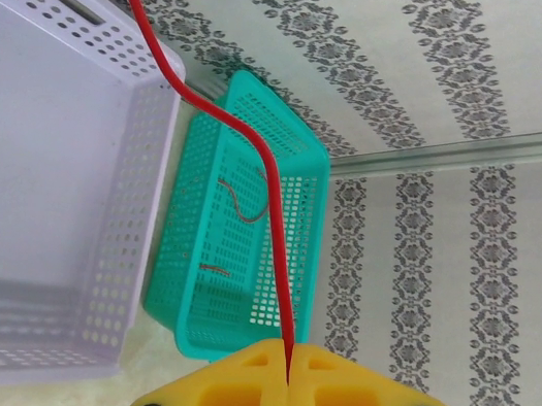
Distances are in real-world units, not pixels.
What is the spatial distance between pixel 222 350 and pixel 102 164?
0.250m

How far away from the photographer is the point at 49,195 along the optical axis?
1.358ft

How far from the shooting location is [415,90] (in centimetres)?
56.6

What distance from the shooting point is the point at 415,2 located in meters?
0.408

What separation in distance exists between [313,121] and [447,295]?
378mm

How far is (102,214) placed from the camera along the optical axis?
18.06 inches

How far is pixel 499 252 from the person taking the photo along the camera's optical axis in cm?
65.1

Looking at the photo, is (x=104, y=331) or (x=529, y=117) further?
(x=529, y=117)

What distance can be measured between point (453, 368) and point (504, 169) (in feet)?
1.134

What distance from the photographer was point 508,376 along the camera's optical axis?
0.600 meters

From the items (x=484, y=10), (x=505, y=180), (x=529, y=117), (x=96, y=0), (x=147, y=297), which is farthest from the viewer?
(x=505, y=180)

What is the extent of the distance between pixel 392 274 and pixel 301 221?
0.719 feet

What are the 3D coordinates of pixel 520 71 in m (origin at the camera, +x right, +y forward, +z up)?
(0.311, 0.494, 0.164)

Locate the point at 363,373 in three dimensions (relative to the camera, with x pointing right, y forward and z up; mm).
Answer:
(17, 74, -32)

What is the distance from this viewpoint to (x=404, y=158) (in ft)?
2.511

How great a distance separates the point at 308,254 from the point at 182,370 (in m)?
0.250

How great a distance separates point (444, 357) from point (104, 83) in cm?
64.9

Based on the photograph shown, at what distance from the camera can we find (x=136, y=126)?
1.560 feet

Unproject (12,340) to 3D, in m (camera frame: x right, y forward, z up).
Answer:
(-0.240, 0.378, -0.128)

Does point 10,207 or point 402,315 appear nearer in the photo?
point 10,207

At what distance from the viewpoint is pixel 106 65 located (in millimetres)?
468

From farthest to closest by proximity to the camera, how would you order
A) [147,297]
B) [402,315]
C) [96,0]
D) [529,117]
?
1. [402,315]
2. [529,117]
3. [147,297]
4. [96,0]

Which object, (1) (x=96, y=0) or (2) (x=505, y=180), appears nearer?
(1) (x=96, y=0)
